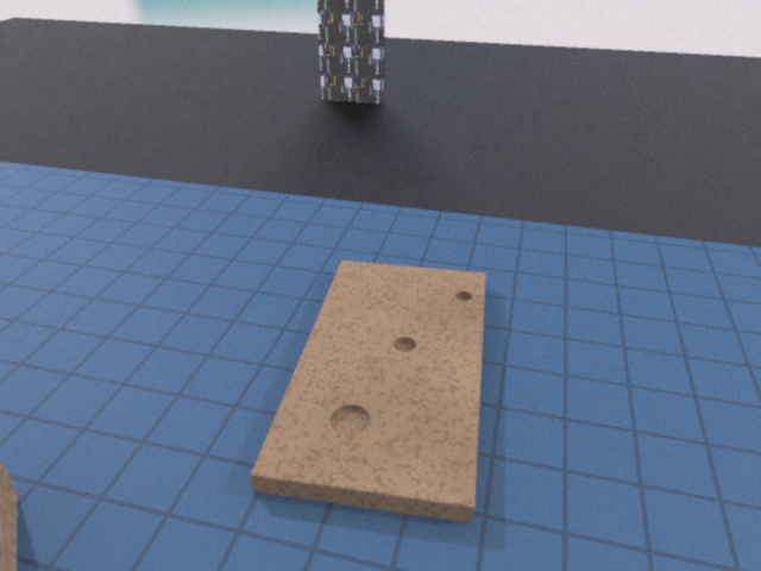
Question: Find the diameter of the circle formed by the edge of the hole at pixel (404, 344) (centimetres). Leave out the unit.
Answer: 1.3

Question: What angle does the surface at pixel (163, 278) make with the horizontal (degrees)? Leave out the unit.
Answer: 0

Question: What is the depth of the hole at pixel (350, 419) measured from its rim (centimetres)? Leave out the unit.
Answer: 0.3

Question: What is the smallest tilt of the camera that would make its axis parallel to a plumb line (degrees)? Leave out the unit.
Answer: 56

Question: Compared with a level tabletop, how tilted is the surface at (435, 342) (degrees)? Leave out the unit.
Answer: 0

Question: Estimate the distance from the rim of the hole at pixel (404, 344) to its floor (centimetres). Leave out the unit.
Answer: 0.4

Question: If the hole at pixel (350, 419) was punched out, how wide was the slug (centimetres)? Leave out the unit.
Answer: 1.9

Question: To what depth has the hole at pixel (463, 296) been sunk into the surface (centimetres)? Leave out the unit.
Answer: 0.4

